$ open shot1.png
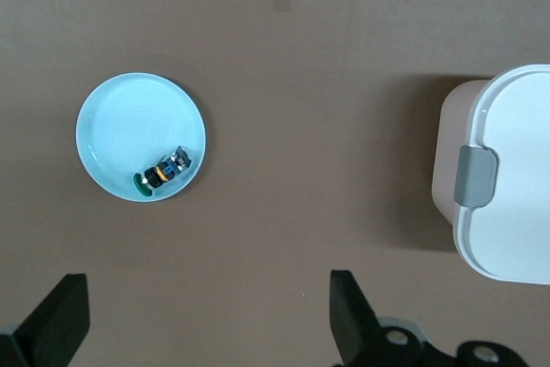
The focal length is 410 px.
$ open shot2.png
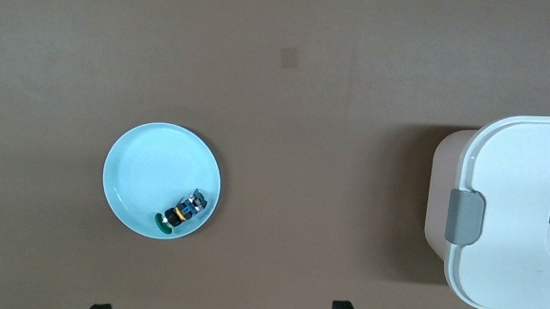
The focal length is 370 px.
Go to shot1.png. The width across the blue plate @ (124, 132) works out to 19cm.
